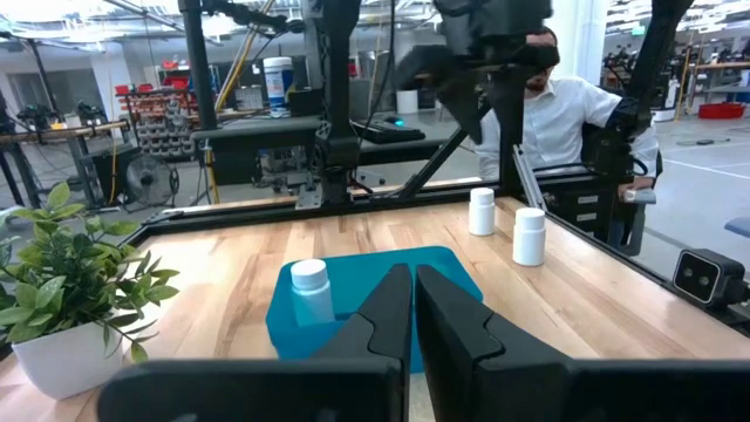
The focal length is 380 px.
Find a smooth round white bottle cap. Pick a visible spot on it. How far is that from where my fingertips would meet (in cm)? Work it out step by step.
Where the fingertips would meet: pixel (413, 281), depth ≈ 11.0 cm
Smooth round white bottle cap: pixel (308, 270), depth ≈ 38.9 cm
Ahead = object depth − fingertip depth = 38.9 − 11.0 = 27.9 cm
Right of the fingertips ≈ -8.1 cm
Down from the fingertips ≈ 3.8 cm
Total distance = √(ahead² + right² + down²) = √(27.9² + (-8.1)² + 3.8²) = 29.3 cm
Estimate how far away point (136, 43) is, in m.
3.734
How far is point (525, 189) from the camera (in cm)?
72.4
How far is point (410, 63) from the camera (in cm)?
36.4
